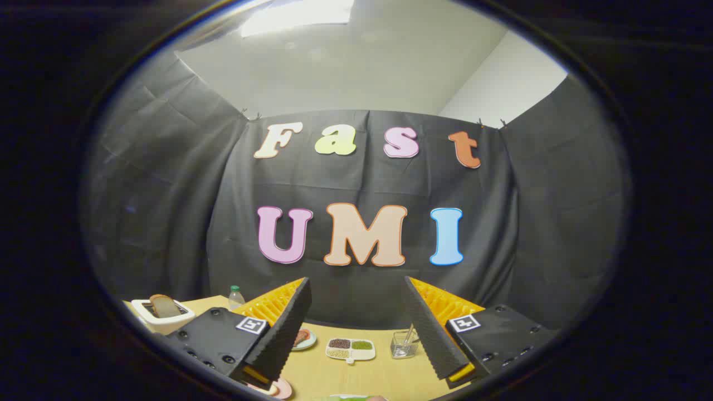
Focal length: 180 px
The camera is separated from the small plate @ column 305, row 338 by 45.0 cm.
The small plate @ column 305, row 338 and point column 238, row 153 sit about 111.0 cm from each other.
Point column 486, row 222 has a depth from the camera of 66.4 cm.
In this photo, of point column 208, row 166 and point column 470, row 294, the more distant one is point column 208, row 166.
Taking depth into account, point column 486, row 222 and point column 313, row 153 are 87.3 cm apart.
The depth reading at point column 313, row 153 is 81.4 cm.
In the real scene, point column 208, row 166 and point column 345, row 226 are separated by 86.8 cm, point to point.
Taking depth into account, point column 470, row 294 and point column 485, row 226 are 35.6 cm apart.
